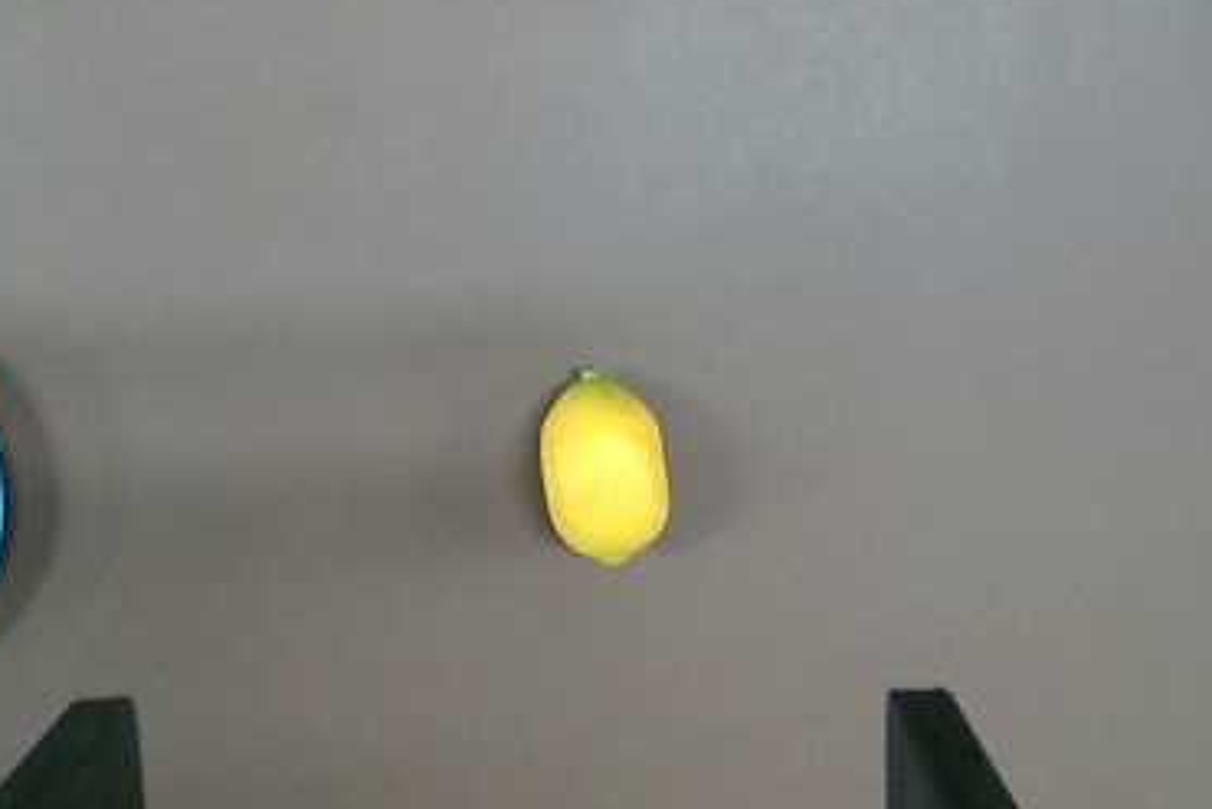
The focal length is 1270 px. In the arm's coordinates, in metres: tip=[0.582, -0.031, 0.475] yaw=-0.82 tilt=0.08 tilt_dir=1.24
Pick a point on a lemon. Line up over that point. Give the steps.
Lemon: at (604, 453)
Spot straight below the gripper: (604, 319)
Offset right in the image ≈ 0.000 m
Offset up in the image ≈ -0.055 m
Image right, in the arm's axes = (cos(yaw), sin(yaw)) = (cos(-0.82), sin(-0.82)) = (0.682, -0.731)
Image up, in the arm's axes = (-sin(yaw), cos(yaw)) = (0.731, 0.682)
Move = offset right × image right + offset up × image up = 0.000 × (0.682, -0.731) + (-0.055) × (0.731, 0.682) = (-0.040, -0.038) m
Goal = tip + move = (0.582, -0.031) + (-0.040, -0.038) = (0.542, -0.069) m
Distance to move = √((-0.040)² + (-0.038)²) = 0.055 m
Lined up already (within 0.02 m)? 0.055 ≥ 0.02, so no
